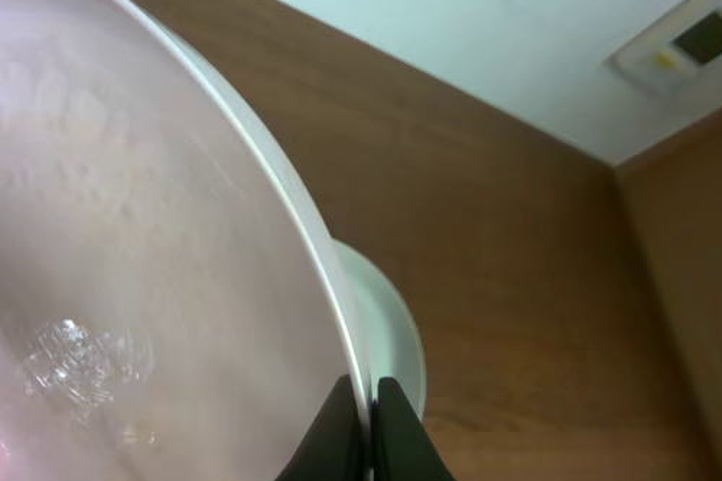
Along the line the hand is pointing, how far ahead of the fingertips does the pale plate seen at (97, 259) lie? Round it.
approximately 4 centimetres
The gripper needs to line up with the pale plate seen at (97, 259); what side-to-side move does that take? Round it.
left by 7 centimetres
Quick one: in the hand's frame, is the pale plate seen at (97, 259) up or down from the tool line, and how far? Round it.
up by 1 centimetre
